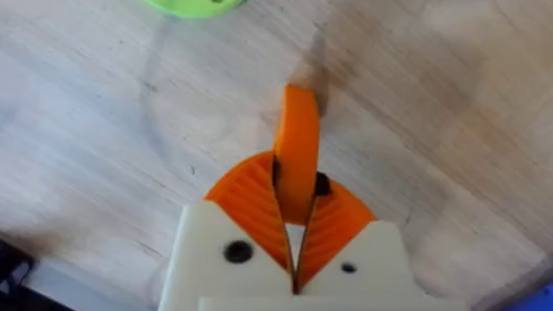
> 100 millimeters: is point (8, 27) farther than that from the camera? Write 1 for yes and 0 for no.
1
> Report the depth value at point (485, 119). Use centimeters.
roughly 24.3 centimeters
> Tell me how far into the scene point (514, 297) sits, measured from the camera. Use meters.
roughly 0.310 meters
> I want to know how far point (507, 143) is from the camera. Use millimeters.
roughly 249 millimeters
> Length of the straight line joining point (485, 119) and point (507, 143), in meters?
roughly 0.024 meters
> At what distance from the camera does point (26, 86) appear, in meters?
roughly 0.258 meters
